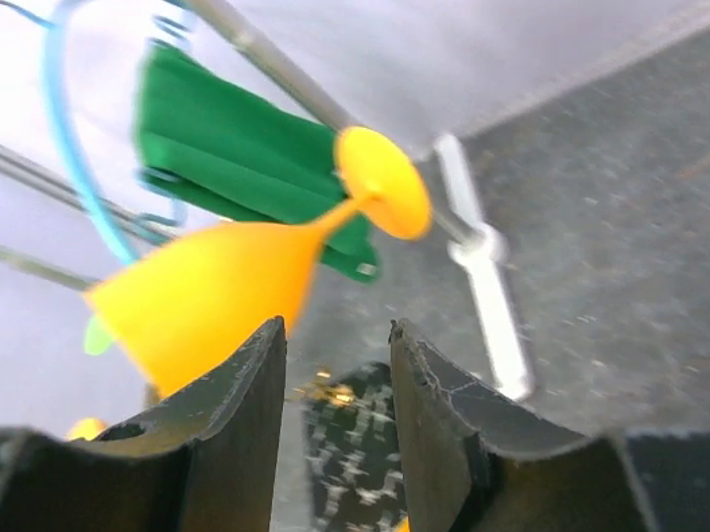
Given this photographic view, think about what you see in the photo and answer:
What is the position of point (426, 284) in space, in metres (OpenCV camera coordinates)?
(0.089, 0.024, 0.663)

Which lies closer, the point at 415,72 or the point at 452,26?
the point at 452,26

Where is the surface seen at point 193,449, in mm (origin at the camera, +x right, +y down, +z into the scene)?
(-20, 22, 63)

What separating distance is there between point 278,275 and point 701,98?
0.499m

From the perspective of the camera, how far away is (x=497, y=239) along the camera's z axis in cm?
59.6

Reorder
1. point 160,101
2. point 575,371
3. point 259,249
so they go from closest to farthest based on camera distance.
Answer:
point 259,249 → point 160,101 → point 575,371

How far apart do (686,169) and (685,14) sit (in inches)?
7.24

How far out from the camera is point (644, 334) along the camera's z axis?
472mm

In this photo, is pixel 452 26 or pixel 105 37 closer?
pixel 452 26

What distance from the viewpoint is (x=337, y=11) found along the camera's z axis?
571mm

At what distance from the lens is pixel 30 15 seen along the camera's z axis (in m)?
0.606

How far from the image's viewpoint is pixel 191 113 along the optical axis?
1.403 ft

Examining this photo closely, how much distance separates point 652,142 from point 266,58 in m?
0.402

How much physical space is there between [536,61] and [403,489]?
0.505m

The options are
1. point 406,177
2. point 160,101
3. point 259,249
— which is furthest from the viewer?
point 160,101

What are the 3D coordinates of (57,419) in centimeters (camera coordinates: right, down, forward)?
(-48.8, 25.2, 84.0)

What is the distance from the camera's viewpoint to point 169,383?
0.215m

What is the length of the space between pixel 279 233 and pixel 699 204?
0.421m

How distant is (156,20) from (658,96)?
1.837ft

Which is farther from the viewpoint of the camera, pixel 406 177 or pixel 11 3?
pixel 11 3

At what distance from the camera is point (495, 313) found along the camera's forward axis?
55.9 cm

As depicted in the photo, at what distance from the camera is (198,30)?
2.001 feet

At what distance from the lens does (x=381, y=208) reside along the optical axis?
0.295m
